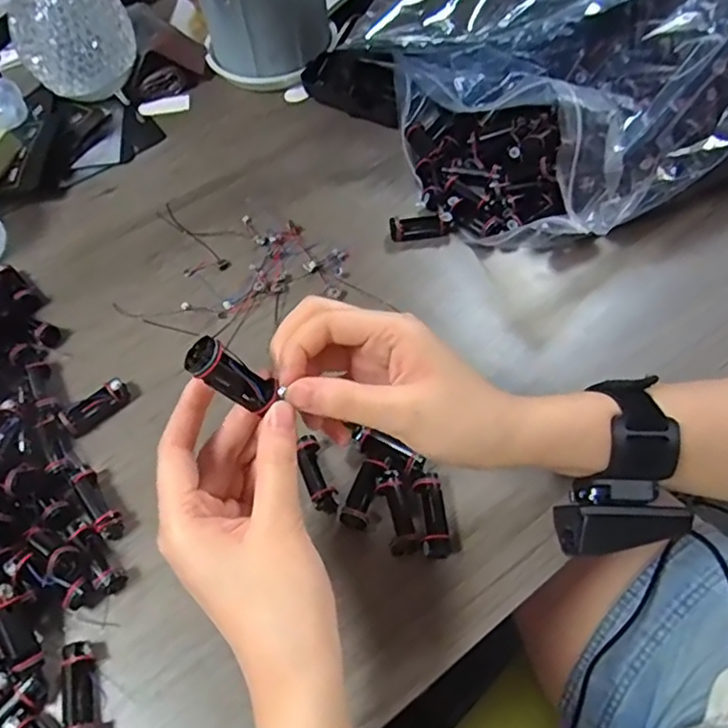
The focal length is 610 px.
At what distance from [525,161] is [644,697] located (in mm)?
417

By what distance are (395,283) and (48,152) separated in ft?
1.129

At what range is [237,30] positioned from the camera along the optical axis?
0.545 metres

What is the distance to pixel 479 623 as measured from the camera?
346 mm

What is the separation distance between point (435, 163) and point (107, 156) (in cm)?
30.1

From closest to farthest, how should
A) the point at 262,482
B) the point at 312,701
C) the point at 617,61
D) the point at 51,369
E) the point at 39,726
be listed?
the point at 312,701 → the point at 262,482 → the point at 39,726 → the point at 51,369 → the point at 617,61

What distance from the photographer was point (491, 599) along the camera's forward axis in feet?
1.149

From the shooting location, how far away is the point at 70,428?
405 mm

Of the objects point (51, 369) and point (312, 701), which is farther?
point (51, 369)

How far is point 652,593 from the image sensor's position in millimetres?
469

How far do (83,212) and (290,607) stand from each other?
422 mm

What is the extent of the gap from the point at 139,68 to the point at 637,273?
489 millimetres

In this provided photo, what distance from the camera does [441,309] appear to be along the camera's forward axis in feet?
1.470

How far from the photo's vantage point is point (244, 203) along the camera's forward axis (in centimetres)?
51.7

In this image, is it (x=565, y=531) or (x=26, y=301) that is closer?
(x=565, y=531)

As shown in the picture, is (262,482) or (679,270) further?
(679,270)

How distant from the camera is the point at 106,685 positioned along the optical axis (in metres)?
0.335

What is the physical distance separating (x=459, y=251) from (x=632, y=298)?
13.2 cm

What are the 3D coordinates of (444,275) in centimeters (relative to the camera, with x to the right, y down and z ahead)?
(6.1, -6.7, 46.5)

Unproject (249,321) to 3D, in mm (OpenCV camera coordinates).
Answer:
(-86, -32, 456)

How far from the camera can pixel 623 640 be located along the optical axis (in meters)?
0.465

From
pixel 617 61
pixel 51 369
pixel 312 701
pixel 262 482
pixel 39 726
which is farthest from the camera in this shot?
pixel 617 61

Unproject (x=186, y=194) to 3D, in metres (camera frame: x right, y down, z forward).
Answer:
(-0.154, -0.147, 0.528)
